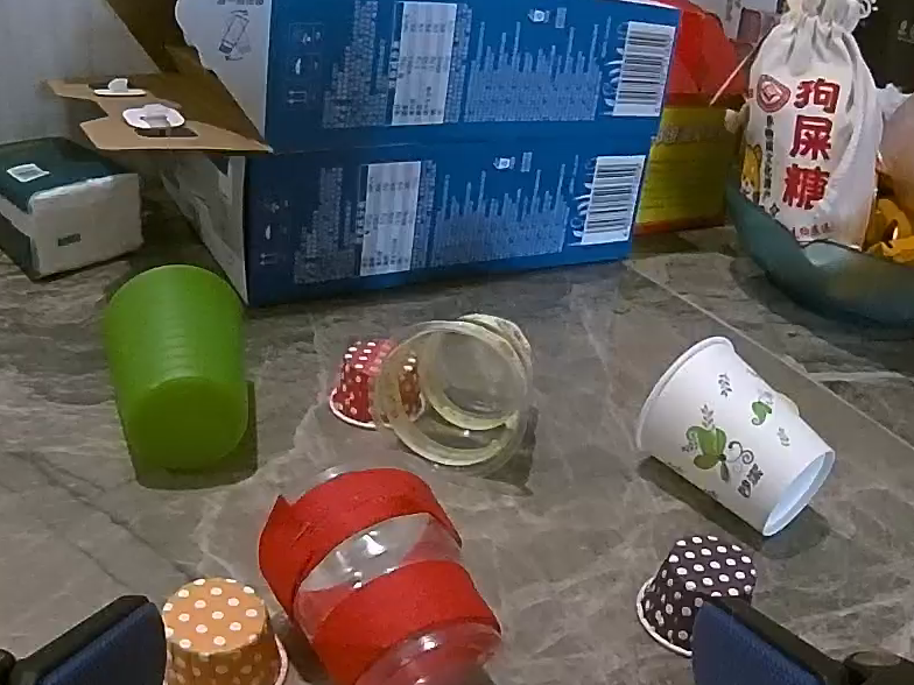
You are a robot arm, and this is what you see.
Quick check: width of the green cup at (177, 319), in inches? Answer in a sentence. To fit around the green cup at (177, 319), the fingers should spread 2.4 in.
Report the depth value at the green cup at (177, 319). Measure in inches. Answer in a sentence. The distance between the camera and the green cup at (177, 319) comes out to 15.3 in.
Can you estimate how far the green cup at (177, 319) is from the white paper cup at (715, 424), in inches? Answer in a sentence. A string stretched from the white paper cup at (715, 424) to the green cup at (177, 319) would measure 9.9 in.
